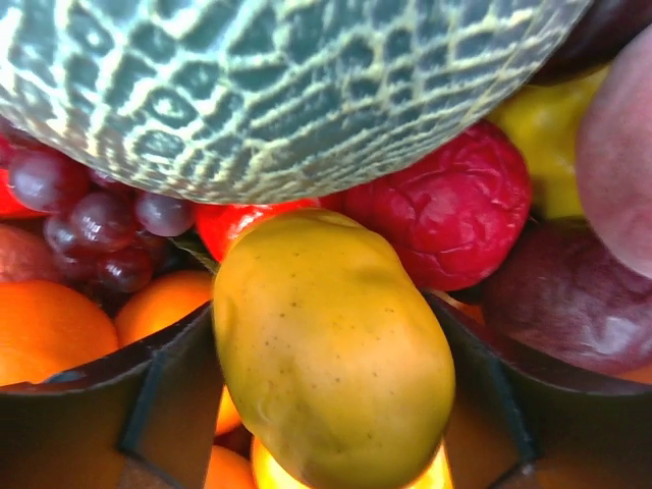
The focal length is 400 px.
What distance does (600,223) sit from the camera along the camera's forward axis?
96mm

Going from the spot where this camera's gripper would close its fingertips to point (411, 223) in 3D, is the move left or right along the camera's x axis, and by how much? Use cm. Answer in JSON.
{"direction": "right", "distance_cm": 2.7}

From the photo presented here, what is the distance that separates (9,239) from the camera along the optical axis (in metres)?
0.17

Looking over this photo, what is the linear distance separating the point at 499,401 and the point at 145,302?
0.14 metres

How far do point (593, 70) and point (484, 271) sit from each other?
65 millimetres

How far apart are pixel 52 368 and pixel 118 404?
7.2 cm

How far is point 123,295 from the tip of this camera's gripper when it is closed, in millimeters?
85

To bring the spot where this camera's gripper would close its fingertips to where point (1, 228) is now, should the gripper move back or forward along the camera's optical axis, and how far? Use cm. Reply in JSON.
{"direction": "forward", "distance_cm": 2.1}

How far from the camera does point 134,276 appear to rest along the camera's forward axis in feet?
0.51

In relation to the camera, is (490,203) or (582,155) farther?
(490,203)

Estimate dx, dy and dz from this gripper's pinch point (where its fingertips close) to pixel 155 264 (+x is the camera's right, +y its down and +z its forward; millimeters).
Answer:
(-71, -13, 17)

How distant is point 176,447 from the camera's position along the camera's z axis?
0.292 ft

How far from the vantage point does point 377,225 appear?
132 millimetres

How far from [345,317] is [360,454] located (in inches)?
1.06

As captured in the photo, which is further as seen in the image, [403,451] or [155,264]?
[155,264]

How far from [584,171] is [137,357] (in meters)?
0.11

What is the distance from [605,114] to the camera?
8.9cm

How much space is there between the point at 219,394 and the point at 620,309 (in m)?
0.12

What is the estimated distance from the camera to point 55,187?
0.12 meters

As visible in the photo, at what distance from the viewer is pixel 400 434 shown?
0.08 metres

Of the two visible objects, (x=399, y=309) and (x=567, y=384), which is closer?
(x=567, y=384)

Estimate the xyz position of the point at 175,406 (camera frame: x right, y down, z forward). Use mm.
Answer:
(-34, 35, 88)

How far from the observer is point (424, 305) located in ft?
0.32

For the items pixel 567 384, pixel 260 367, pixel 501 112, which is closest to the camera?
pixel 567 384

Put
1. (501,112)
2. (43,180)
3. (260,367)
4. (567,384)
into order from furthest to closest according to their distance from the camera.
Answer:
(501,112) → (43,180) → (260,367) → (567,384)

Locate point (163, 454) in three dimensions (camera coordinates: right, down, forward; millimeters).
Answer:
(-34, 43, 81)

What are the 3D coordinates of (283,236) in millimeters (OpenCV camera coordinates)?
(-12, -3, 101)
